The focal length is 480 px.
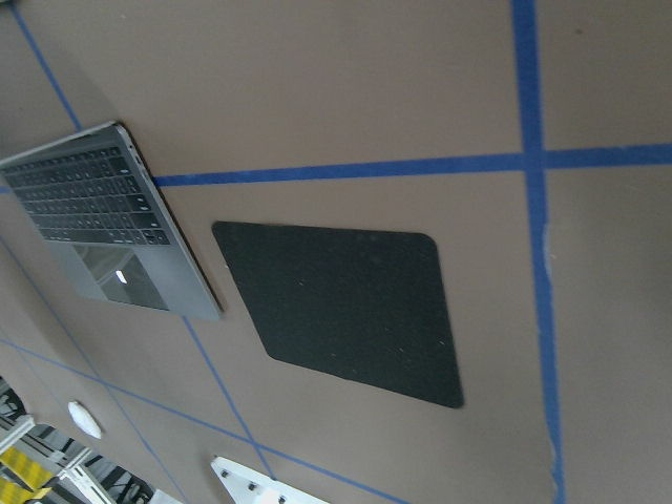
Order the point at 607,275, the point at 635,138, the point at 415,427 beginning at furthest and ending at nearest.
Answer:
the point at 415,427 > the point at 607,275 > the point at 635,138

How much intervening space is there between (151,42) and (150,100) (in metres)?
0.046

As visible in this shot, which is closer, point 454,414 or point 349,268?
point 349,268

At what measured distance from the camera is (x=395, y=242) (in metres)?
0.336

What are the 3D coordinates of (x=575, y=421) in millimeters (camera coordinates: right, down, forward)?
(178, 127, 359)

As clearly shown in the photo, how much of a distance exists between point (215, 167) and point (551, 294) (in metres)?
0.257

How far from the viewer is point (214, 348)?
21.23 inches

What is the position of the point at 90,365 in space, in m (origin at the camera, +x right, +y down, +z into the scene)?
(-0.385, 0.181, 0.759)

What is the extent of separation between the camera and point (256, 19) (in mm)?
289

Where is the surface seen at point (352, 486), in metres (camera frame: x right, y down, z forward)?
(0.020, 0.286, 0.585)

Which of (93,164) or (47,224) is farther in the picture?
(47,224)

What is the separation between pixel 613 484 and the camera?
14.84 inches

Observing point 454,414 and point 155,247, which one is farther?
point 155,247

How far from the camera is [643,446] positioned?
0.343 m

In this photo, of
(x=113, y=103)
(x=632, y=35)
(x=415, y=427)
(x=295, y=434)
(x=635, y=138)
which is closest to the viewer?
(x=632, y=35)

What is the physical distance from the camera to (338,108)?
0.978 feet

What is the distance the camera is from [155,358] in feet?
2.064

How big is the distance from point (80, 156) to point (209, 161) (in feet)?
0.486

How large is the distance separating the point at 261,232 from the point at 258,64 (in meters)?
0.136

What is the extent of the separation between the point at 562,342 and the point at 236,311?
0.958 feet

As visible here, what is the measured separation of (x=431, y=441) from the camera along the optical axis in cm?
45.9

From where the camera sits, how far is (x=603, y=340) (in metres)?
0.307

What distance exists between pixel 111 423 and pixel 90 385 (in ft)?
0.350
